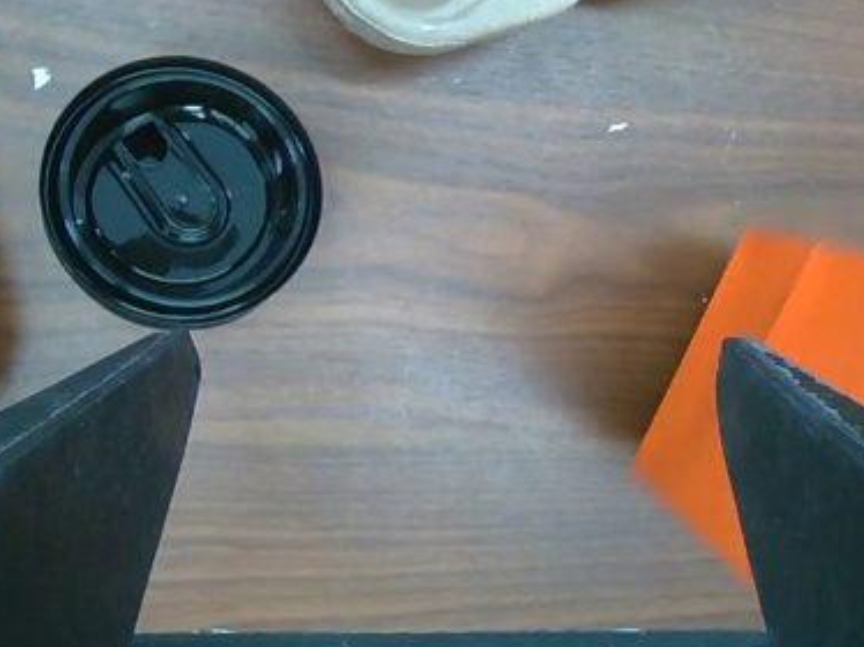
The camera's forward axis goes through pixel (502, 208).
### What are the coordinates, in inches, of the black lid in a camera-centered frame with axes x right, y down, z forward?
-4.4, -0.3, 12.2

